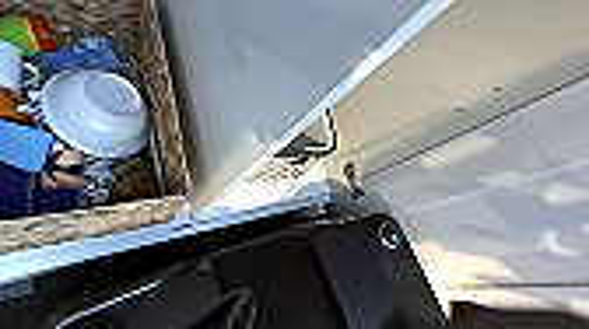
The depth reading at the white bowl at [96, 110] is 542 mm.
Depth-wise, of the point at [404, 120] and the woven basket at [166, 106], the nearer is the woven basket at [166, 106].
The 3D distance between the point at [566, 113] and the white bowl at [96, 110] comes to 732 mm.
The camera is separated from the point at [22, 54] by 561 mm.
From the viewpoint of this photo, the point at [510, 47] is 475 mm away.
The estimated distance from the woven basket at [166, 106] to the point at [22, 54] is 289 mm.
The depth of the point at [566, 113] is 440 mm.
